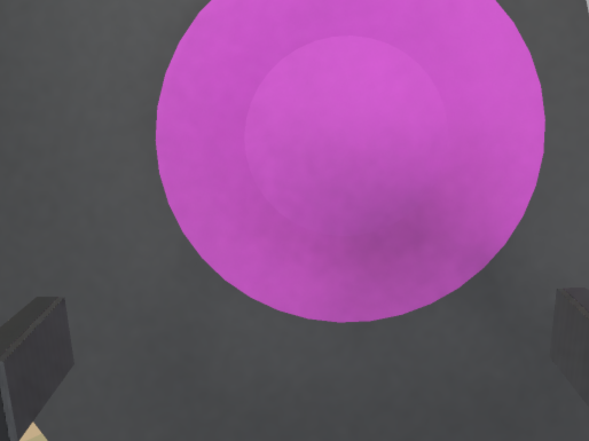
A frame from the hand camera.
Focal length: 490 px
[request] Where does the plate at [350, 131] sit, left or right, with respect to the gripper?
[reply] right
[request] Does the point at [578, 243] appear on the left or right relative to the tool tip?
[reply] right
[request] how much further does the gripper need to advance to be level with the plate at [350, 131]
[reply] 12.4 cm
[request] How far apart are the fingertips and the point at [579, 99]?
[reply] 18.1 cm
